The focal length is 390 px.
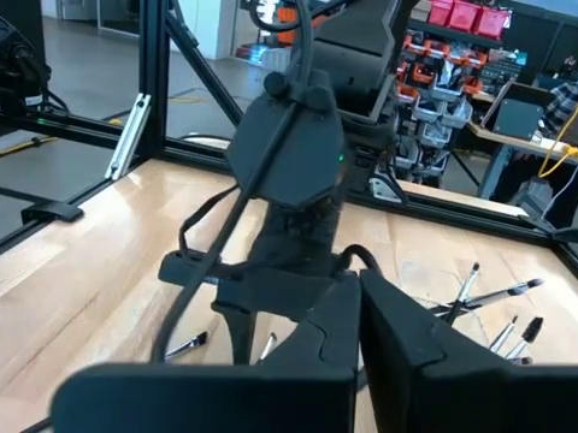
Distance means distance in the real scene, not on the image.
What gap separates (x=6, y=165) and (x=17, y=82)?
244.5 cm

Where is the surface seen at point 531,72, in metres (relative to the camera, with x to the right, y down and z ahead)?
(2.309, -1.369, 3.511)

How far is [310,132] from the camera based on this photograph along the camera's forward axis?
0.746ft

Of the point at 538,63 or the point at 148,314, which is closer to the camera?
the point at 148,314

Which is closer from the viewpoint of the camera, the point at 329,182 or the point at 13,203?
the point at 329,182

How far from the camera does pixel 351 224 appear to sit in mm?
597

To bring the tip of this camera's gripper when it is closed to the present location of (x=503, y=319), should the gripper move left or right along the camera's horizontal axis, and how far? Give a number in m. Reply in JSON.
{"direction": "right", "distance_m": 0.242}

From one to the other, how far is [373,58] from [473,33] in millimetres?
1833

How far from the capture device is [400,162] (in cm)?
203.0

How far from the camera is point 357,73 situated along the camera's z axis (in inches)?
11.87

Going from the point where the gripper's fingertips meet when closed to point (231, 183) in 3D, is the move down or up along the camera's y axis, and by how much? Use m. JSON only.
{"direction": "up", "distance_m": 0.073}

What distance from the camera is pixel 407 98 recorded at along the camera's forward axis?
1935 millimetres

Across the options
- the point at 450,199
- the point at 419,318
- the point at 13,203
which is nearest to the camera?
the point at 419,318

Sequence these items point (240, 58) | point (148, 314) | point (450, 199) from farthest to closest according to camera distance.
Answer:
point (240, 58), point (450, 199), point (148, 314)

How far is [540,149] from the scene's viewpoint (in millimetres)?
1820

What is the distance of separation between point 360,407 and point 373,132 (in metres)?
0.22

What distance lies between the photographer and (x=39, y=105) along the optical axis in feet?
2.31

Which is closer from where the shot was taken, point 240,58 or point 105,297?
point 105,297

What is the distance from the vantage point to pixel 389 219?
0.64m

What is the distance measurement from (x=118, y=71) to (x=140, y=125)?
3999 millimetres

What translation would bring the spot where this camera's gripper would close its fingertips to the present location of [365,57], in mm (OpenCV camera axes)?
(43, -147, 200)

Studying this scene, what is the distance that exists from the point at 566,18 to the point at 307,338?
453.1cm

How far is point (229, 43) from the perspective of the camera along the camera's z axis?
15.514 feet

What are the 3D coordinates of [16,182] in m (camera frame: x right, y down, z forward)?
(-1.666, -0.209, 2.487)

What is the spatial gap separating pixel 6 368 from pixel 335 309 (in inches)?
12.65

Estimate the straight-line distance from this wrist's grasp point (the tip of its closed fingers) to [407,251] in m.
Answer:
0.47

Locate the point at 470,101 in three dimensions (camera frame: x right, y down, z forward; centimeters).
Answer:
(95.8, -60.7, 198.0)
